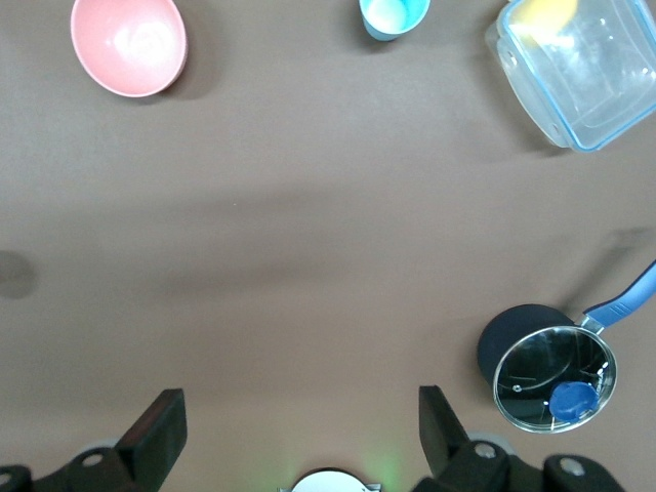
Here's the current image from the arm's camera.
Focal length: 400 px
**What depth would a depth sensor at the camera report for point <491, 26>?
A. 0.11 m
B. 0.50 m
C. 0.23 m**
B

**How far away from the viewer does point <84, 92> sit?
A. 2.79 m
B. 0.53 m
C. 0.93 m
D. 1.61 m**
B

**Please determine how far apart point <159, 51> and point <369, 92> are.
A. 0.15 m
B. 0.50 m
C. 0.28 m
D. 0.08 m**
C

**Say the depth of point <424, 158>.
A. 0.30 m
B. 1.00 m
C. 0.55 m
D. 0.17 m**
C

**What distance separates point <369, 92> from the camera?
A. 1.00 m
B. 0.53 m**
B

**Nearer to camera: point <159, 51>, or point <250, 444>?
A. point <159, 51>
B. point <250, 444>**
A

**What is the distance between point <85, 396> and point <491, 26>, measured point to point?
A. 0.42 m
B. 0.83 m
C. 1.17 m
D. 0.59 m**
B

